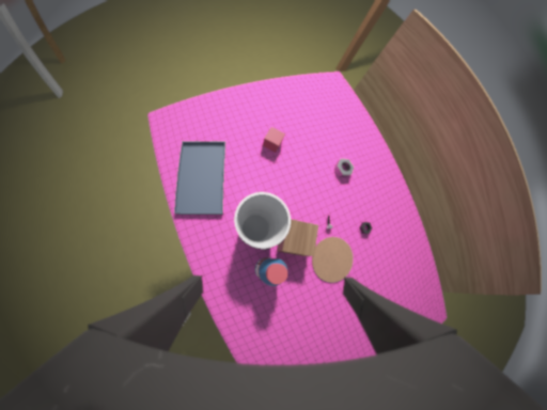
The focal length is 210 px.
the coaster at (x=332, y=259) further than 300 mm from cam
(Y/N)
Y
In this picture, how far from the camera is the block at (x=299, y=239)? No need to be exact. Tell me briefly.
Maybe 363 mm.
What's the distance from my viewpoint to the tray at (x=200, y=178)? No need to be exact. Tell me briefly.
About 409 mm.
what is distance of the nut at (x=363, y=230) to the camera
No need to be exact. Tell me briefly.
The nut at (x=363, y=230) sits about 438 mm away.
camera to the cup at (x=262, y=220) distance pls
No need to be exact. Tell me briefly.
Its depth is about 413 mm.
Now find how far the bottle at (x=272, y=271) is from the block at (x=299, y=239). No need to be exact. Tell me briefly.
Around 87 mm, point to point.
